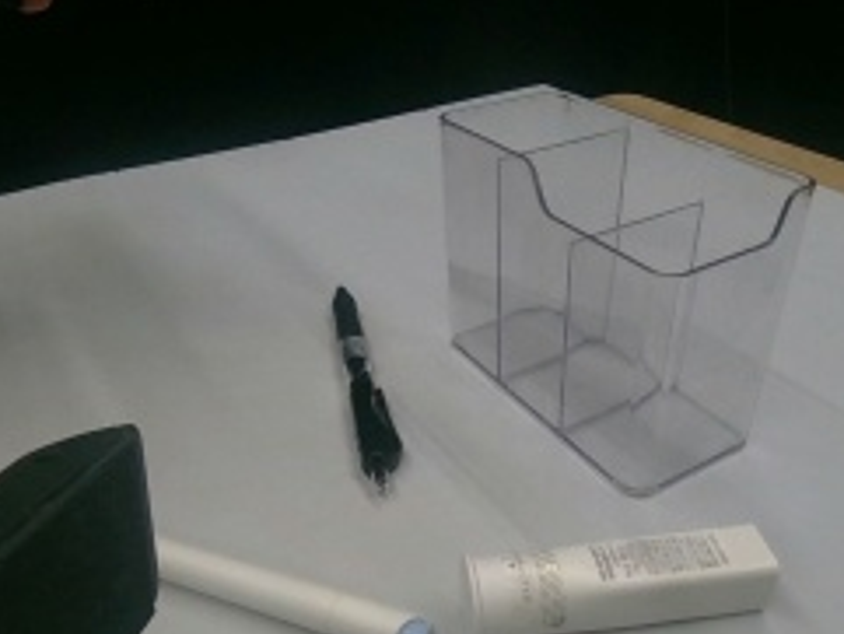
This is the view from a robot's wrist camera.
The white tube at pixel (621, 579), length end to end? In cm, please.
about 8.7 centimetres
What's the white tube at pixel (621, 579)'s width? In cm, please.
about 2.5 centimetres
I'd like to know the distance between the white pen at pixel (288, 597) and the white tube at pixel (621, 579). In cm, please.
about 9.5 centimetres
